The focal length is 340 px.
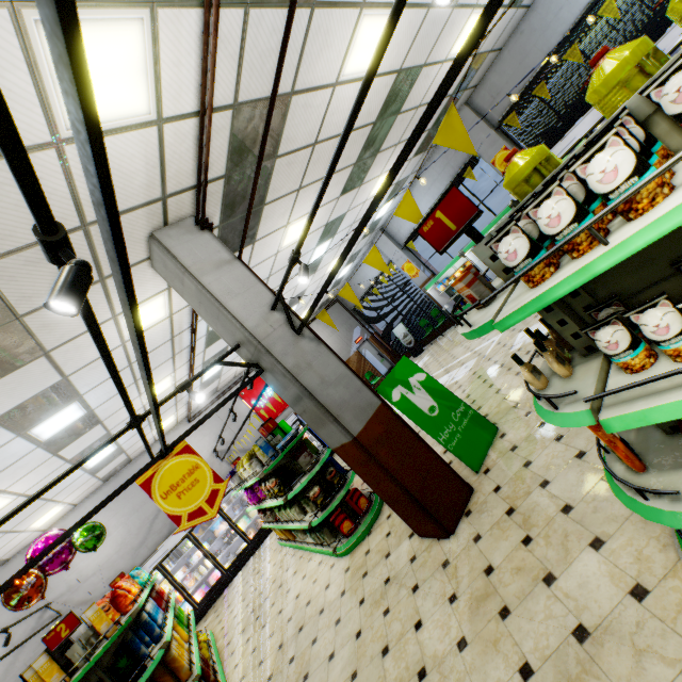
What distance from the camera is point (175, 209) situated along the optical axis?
4.12 m

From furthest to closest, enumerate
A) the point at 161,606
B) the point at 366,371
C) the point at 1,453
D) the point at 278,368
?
1. the point at 366,371
2. the point at 161,606
3. the point at 1,453
4. the point at 278,368

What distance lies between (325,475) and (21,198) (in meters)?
5.26

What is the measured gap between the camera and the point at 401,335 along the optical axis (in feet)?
52.6

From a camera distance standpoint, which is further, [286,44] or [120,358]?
[120,358]

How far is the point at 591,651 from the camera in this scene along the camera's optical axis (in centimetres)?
203

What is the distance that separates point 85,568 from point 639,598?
519 inches

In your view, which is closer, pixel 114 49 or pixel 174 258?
pixel 114 49

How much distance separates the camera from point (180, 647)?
5.14 m

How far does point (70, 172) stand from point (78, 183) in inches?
5.3

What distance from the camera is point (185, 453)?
356cm

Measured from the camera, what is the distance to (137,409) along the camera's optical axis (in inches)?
326

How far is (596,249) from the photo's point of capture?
1118mm

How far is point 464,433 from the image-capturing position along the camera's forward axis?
473 cm

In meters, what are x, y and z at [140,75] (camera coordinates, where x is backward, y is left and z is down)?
(-2.71, 1.59, -2.11)

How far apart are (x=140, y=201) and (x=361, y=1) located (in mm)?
3391

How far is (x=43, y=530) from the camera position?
975cm

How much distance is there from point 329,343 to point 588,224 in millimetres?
15641

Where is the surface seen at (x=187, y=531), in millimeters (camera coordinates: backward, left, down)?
(-10484, 4734, 5848)

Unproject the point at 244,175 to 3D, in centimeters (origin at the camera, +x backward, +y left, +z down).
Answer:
(-464, 131, -226)

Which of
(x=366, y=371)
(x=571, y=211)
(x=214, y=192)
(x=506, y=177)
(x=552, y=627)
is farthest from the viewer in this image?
(x=366, y=371)

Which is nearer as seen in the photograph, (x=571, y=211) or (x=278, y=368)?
(x=571, y=211)

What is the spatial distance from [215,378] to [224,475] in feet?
11.9
